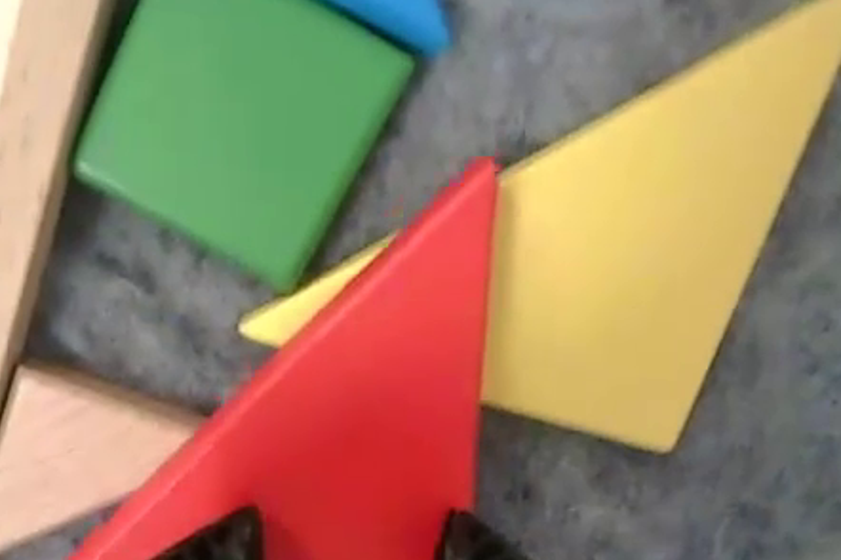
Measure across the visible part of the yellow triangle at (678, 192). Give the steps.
True size ≈ 3.3 cm
Edges: (562, 142), (768, 231)
Size in pixels = sqrt((768 - 562)^2 + (231 - 142)^2) = 224 px
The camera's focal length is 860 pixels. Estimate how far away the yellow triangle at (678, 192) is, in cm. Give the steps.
Depth = focal length * true size / size in pixels = 860 * 3.3 / 224 = 12.7 cm
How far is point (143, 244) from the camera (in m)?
0.130
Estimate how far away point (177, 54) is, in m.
0.114
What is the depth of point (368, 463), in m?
0.128
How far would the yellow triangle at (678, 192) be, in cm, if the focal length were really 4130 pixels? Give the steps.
Depth = focal length * true size / size in pixels = 4130 * 3.3 / 224 = 60.8 cm
